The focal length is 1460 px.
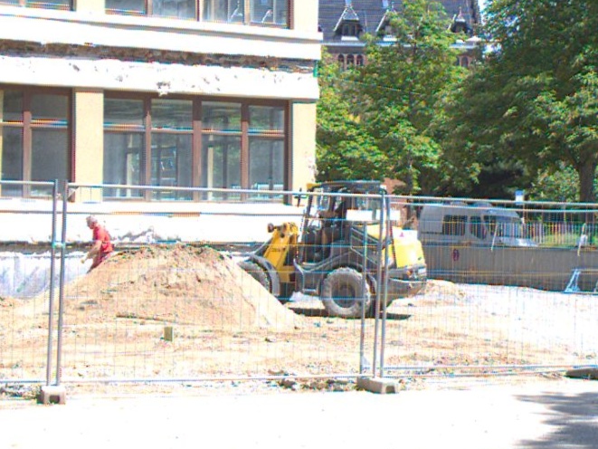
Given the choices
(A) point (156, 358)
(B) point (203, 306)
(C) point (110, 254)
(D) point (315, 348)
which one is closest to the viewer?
(A) point (156, 358)

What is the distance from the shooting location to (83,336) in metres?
21.3

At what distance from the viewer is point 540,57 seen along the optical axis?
46022mm

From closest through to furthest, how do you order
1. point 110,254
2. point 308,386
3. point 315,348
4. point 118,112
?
point 308,386 → point 315,348 → point 110,254 → point 118,112

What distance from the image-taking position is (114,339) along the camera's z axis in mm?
20678

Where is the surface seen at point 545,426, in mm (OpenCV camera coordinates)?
(2128, 1661, 12591)

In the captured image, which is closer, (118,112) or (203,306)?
(203,306)

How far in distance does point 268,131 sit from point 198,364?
19668mm

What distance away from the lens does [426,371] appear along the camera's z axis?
680 inches

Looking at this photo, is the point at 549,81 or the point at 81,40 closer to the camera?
the point at 81,40

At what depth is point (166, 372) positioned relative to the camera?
16.5 m

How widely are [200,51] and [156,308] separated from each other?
40.8 ft

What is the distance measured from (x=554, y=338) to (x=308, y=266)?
5526 millimetres

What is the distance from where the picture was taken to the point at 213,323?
957 inches

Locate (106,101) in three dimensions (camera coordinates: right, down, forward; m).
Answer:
(-4.68, -2.83, 35.47)

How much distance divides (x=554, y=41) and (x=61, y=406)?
115 feet

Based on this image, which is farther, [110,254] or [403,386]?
[110,254]

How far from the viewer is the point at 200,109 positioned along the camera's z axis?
36115 millimetres

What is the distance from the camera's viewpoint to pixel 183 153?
140ft

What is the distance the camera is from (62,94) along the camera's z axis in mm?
34296

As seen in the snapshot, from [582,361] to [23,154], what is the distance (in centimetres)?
2168

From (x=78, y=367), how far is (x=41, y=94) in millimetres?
18648

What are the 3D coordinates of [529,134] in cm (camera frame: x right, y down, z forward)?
(762, -282, 4818)
